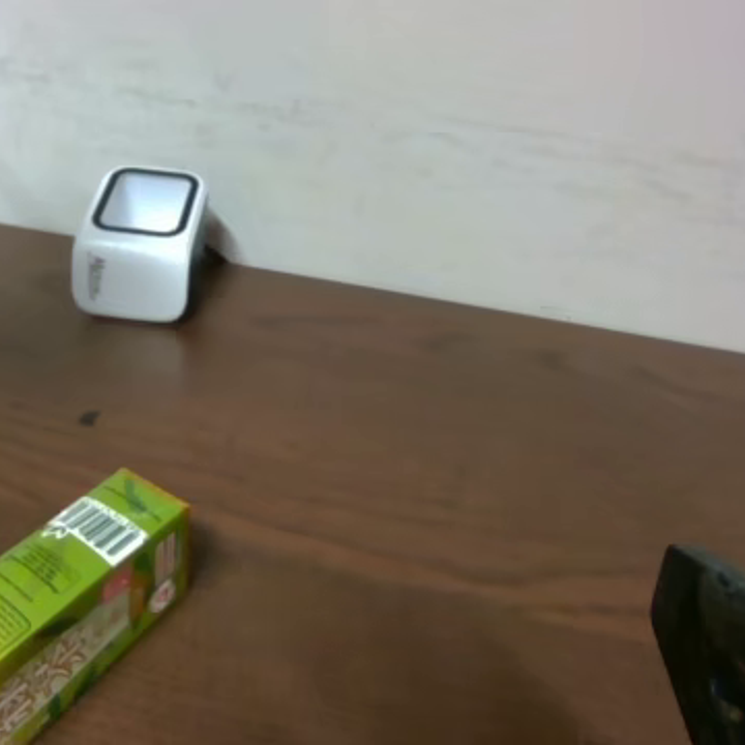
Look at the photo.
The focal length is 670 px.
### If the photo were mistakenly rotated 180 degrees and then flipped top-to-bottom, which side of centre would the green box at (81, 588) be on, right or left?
right

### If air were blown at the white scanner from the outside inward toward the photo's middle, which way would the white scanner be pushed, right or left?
right

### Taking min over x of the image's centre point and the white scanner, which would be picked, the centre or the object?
the object

